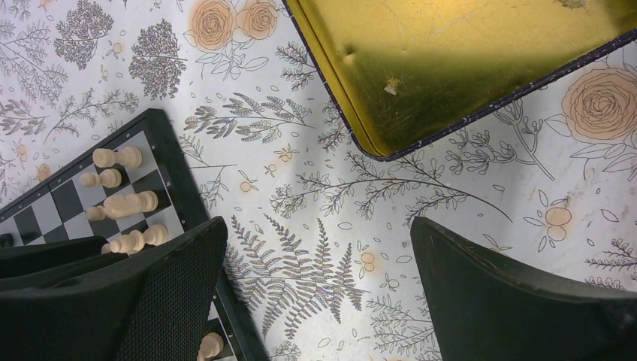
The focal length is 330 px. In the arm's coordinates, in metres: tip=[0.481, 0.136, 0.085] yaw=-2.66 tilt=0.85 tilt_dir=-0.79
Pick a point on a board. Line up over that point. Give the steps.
Board: pixel (43, 218)
Going straight down, the gripper lands at: (358, 202)
Error right in the picture ≈ -0.302 m
Error up in the picture ≈ -0.026 m
Picture right, in the arm's axes = (cos(yaw), sin(yaw)) = (cos(-2.66), sin(-2.66)) = (-0.886, -0.463)
Picture up, in the arm's axes = (-sin(yaw), cos(yaw)) = (0.463, -0.886)
Move = error right × picture right + error up × picture up = -0.302 × (-0.886, -0.463) + (-0.026) × (0.463, -0.886) = (0.256, 0.163) m
Goal = tip + move = (0.481, 0.136) + (0.256, 0.163) = (0.737, 0.299) m
Distance to move = √(0.256² + 0.163²) = 0.303 m
Lined up before moving (within 0.02 m)? 0.303 ≥ 0.02, so no
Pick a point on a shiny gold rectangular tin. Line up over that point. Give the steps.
Shiny gold rectangular tin: pixel (423, 59)
Going straight down, the gripper lands at: (358, 202)
Error right in the picture ≈ 0.041 m
Error up in the picture ≈ 0.090 m
Picture right, in the arm's axes = (cos(yaw), sin(yaw)) = (cos(-2.66), sin(-2.66)) = (-0.886, -0.463)
Picture up, in the arm's axes = (-sin(yaw), cos(yaw)) = (0.463, -0.886)
Move = error right × picture right + error up × picture up = 0.041 × (-0.886, -0.463) + 0.090 × (0.463, -0.886) = (0.005, -0.099) m
Goal = tip + move = (0.481, 0.136) + (0.005, -0.099) = (0.486, 0.037) m
Distance to move = √(0.005² + (-0.099)²) = 0.099 m
Lined up before moving (within 0.02 m)? 0.099 ≥ 0.02, so no
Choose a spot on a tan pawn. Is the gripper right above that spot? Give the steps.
Tan pawn: pixel (107, 157)
Going straight down, the gripper lands at: (358, 202)
Error right in the picture ≈ -0.174 m
Error up in the picture ≈ 0.031 m
Picture right, in the arm's axes = (cos(yaw), sin(yaw)) = (cos(-2.66), sin(-2.66)) = (-0.886, -0.463)
Picture up, in the arm's axes = (-sin(yaw), cos(yaw)) = (0.463, -0.886)
Move = error right × picture right + error up × picture up = -0.174 × (-0.886, -0.463) + 0.031 × (0.463, -0.886) = (0.169, 0.053) m
Goal = tip + move = (0.481, 0.136) + (0.169, 0.053) = (0.650, 0.189) m
Distance to move = √(0.169² + 0.053²) = 0.177 m
Lined up (within 0.02 m)? 0.177 ≥ 0.02, so no
